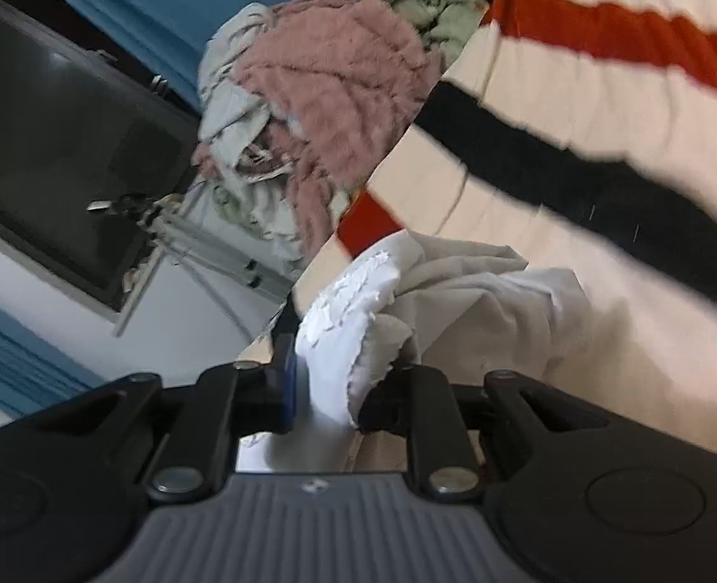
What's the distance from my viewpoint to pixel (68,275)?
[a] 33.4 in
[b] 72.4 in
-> b
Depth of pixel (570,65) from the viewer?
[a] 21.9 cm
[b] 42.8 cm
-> b
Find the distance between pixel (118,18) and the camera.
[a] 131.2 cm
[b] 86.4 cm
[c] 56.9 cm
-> a
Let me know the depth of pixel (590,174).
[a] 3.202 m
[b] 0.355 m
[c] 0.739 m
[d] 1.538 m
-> b
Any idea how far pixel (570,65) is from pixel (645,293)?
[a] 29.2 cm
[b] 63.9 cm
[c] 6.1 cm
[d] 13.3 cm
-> a
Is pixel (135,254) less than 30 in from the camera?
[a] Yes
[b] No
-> b
